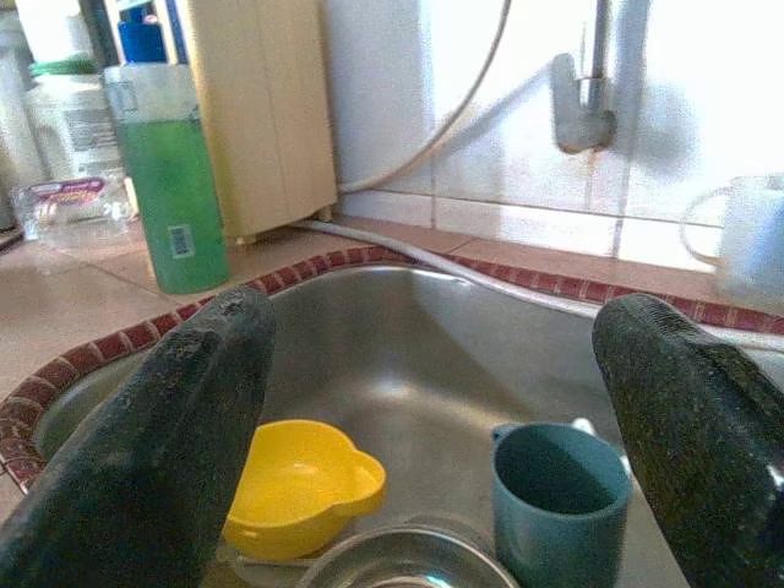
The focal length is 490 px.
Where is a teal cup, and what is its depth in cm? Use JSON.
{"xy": [561, 486], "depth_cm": 31.2}
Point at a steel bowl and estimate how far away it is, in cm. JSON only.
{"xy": [407, 556], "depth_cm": 31.5}
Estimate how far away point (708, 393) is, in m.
0.067
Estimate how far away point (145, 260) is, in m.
0.486
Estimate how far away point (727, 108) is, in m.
0.347
